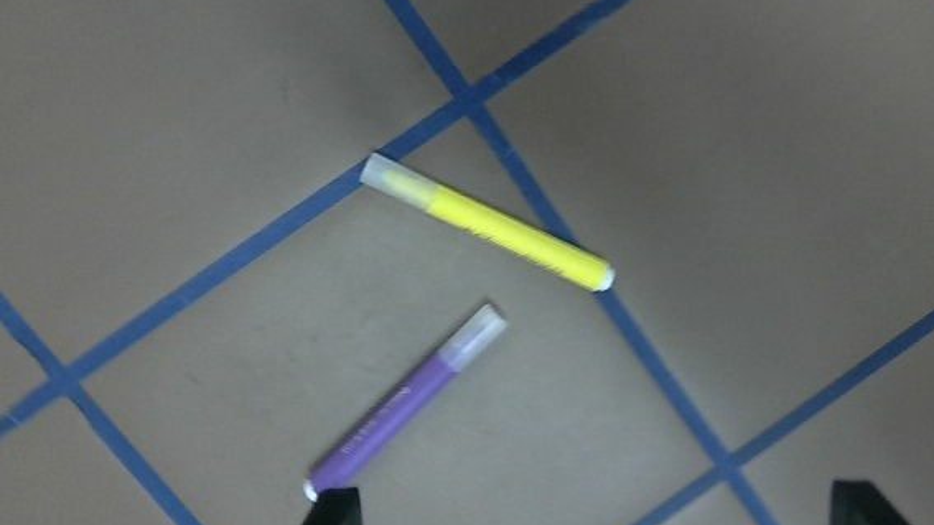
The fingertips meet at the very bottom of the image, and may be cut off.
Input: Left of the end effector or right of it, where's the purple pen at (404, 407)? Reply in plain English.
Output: The purple pen at (404, 407) is positioned to the gripper's left.
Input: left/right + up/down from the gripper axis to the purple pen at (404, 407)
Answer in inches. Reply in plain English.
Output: In the tool frame, pointing the fingers straight at the purple pen at (404, 407) calls for a shift of 3.0 inches left and 2.2 inches down.
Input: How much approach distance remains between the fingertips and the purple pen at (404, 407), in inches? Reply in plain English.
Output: Depth-wise, along the approach, the purple pen at (404, 407) lies in front of the fingers by 8.4 inches.
